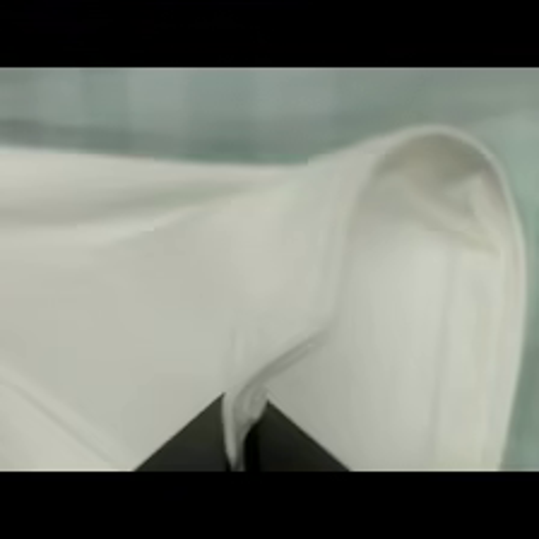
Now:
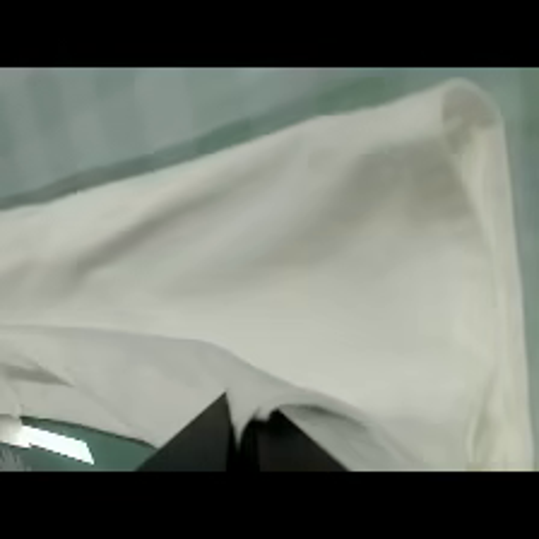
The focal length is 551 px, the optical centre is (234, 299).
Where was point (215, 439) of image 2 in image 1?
on the gripper
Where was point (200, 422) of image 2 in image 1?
on the gripper
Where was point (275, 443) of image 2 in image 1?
on the gripper
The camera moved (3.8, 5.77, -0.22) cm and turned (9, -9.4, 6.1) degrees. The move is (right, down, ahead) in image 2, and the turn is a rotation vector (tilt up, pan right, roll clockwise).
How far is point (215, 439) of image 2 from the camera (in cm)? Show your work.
Same point in image 1: it moves with the camera, so can't triangulate
Estimated depth ≈ 15.1 cm
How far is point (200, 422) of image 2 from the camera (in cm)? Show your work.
Same point in image 1: it moves with the camera, so can't triangulate
Estimated depth ≈ 16.4 cm
